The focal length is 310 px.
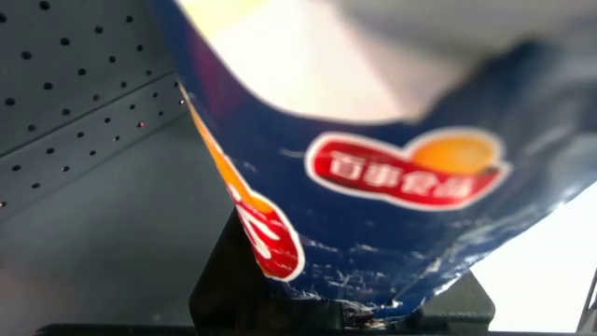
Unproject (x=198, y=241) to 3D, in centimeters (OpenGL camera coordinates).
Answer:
(-8.5, -6.0, -26.2)

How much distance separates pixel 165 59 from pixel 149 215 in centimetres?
14.6

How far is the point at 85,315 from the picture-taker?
216 millimetres

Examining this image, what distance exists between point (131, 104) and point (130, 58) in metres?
0.04

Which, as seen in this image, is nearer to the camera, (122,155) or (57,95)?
(57,95)

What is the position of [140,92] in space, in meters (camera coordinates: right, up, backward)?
(-0.147, 0.073, -0.286)

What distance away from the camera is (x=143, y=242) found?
0.836ft

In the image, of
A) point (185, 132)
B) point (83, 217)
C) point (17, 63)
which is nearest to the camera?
point (17, 63)

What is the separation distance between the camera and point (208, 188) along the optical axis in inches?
11.65

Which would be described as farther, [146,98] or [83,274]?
[146,98]

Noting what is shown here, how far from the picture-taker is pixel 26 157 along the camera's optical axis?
237 millimetres

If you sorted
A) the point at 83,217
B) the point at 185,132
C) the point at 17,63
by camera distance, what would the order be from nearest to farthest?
the point at 17,63 < the point at 83,217 < the point at 185,132

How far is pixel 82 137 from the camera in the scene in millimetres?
264

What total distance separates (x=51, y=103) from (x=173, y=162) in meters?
0.11

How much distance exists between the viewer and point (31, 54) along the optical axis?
205 millimetres

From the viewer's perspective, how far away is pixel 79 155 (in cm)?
27.2

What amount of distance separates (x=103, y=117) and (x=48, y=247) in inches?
4.54

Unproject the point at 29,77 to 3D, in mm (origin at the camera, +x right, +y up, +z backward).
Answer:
(-185, 64, -210)

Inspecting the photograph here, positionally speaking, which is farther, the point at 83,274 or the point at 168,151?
the point at 168,151

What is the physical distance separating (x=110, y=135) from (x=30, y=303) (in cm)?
14.6

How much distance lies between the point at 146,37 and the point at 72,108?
0.09 m

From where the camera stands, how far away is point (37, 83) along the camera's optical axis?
21.6 cm

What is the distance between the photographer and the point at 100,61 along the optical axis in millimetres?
242
